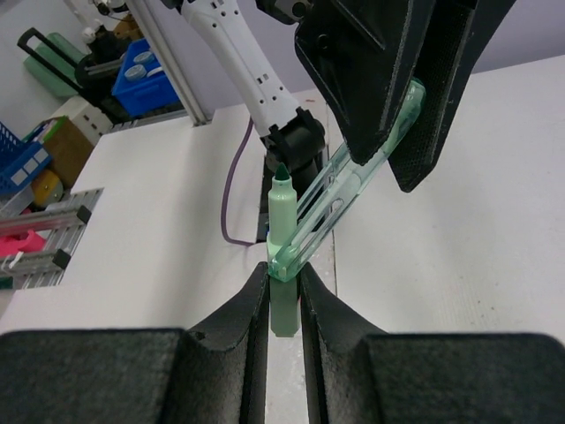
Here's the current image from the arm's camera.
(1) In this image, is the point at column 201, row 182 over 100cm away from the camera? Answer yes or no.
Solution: no
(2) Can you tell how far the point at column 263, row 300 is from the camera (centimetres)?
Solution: approximately 10.7cm
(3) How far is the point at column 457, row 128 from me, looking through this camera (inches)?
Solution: approximately 23.9in
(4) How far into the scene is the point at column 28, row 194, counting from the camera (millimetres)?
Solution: approximately 2006mm
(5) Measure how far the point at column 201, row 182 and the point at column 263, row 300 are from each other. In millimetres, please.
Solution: approximately 617mm
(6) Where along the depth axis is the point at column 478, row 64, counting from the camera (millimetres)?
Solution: approximately 714mm
